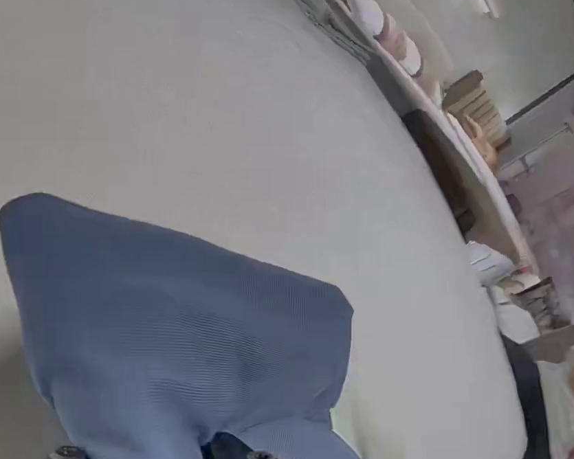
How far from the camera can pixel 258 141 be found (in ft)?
1.160

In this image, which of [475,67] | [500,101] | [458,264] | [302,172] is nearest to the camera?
[302,172]

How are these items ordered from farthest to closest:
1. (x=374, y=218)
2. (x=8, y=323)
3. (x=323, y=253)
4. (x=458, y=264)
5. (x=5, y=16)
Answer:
(x=458, y=264) → (x=374, y=218) → (x=323, y=253) → (x=5, y=16) → (x=8, y=323)

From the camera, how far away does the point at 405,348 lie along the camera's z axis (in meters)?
0.378

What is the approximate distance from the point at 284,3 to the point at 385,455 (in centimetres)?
96.7

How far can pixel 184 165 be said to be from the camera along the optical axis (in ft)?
0.841

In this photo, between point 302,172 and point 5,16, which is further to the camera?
point 302,172

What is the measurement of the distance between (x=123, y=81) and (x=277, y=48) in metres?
0.383

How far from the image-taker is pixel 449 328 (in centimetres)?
52.6

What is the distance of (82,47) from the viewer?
0.244 m

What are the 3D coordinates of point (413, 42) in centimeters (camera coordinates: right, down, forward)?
(116.3, -159.5, 311.2)

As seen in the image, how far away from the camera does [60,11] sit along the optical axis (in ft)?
0.819

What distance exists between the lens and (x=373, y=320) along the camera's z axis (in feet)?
1.144

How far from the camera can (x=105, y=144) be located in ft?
0.697

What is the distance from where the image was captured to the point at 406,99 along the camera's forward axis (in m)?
2.093

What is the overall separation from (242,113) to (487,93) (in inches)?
204.39

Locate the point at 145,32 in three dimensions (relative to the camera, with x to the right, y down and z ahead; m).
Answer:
(-0.120, -0.188, 0.322)

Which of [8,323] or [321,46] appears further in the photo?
[321,46]

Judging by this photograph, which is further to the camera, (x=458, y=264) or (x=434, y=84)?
(x=434, y=84)

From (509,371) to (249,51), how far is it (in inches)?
32.61

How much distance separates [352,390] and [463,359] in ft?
1.096

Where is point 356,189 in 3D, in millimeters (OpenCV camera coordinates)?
(86, -50, 483)

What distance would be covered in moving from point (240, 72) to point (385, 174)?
0.307m
